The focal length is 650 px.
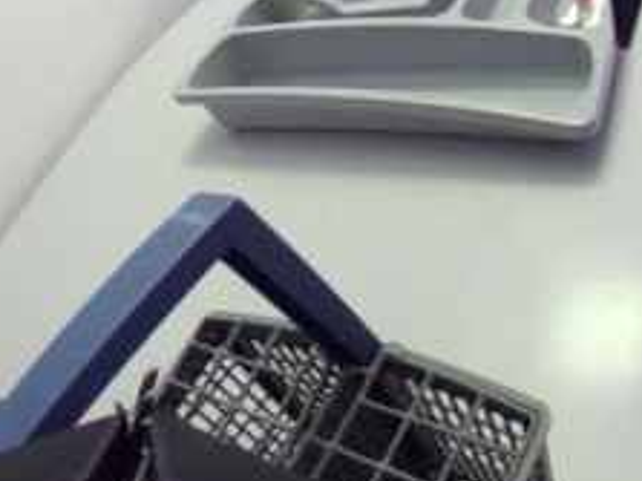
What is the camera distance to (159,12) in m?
0.86

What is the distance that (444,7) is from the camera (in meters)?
0.51

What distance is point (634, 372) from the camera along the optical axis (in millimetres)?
290

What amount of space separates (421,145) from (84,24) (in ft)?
1.70

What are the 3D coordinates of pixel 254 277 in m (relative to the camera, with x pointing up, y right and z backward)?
(-0.010, -0.018, -0.174)

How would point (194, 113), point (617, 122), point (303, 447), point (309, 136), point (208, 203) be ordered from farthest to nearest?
point (194, 113) → point (309, 136) → point (617, 122) → point (303, 447) → point (208, 203)

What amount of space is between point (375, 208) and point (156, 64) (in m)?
0.44

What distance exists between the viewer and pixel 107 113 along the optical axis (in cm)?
73.1

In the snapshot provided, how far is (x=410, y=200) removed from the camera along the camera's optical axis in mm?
429

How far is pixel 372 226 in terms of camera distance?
43.0cm

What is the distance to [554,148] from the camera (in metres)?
0.40

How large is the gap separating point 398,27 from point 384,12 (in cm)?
8.3

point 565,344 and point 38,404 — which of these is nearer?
point 38,404

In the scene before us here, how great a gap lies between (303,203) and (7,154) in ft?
1.34

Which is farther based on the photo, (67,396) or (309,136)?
(309,136)

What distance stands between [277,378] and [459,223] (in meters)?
0.19

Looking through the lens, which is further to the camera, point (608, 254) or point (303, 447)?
point (608, 254)

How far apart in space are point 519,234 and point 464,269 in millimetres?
39

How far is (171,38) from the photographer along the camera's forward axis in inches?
30.94

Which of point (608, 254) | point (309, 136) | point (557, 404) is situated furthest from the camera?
point (309, 136)

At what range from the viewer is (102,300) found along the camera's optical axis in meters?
0.14

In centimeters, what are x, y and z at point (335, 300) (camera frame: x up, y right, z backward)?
(-1.8, 0.5, -19.7)

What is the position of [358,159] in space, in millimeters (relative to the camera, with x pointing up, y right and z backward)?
(59, 29, -478)
